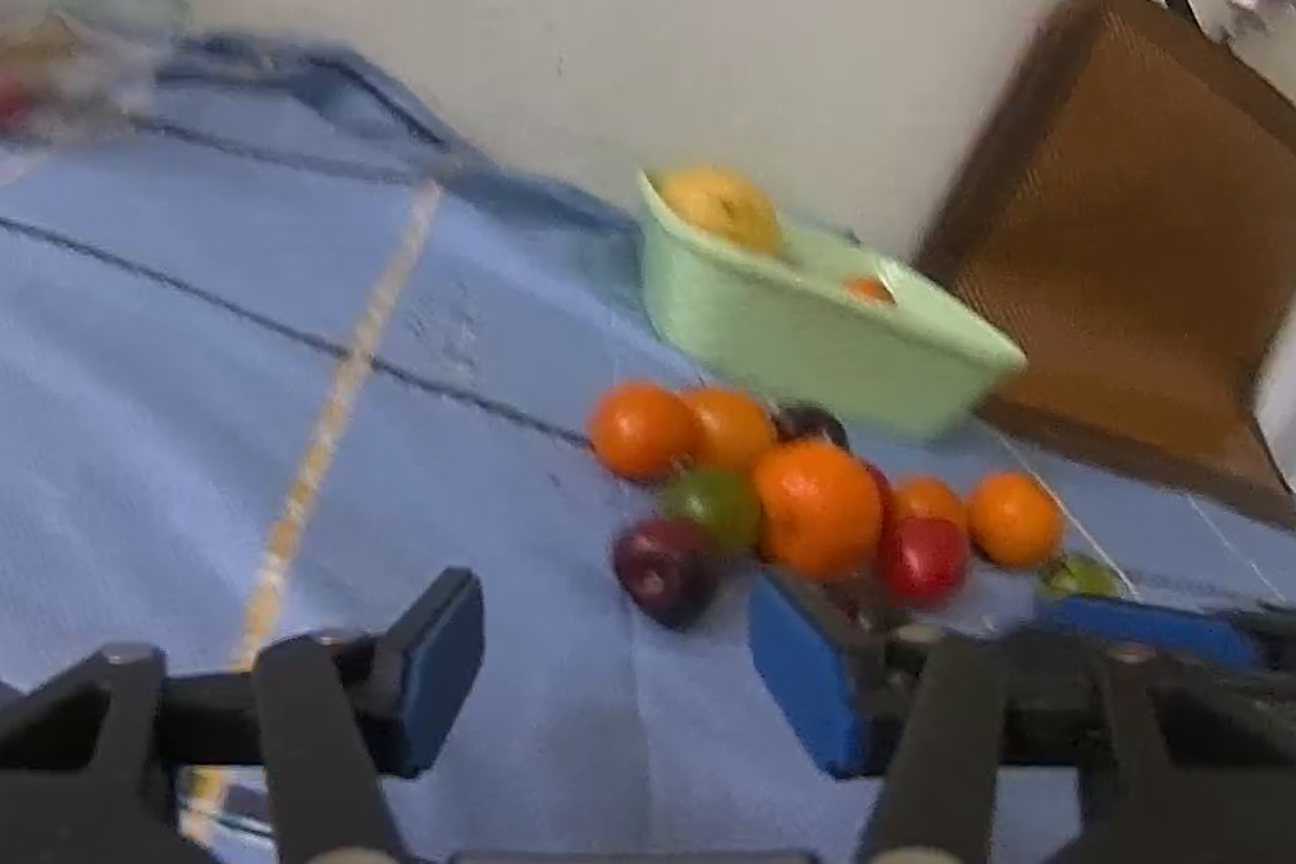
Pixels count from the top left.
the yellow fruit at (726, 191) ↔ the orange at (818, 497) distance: 24 cm.
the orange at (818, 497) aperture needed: 3 cm.
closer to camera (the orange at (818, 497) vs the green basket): The orange.
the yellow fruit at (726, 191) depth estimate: 46 cm.
